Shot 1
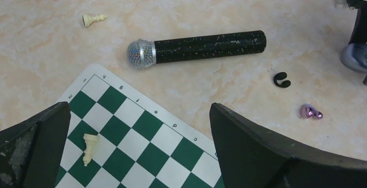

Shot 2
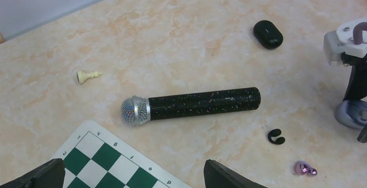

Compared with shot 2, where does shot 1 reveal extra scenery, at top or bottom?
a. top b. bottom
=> b. bottom
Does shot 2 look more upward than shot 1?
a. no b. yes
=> b. yes
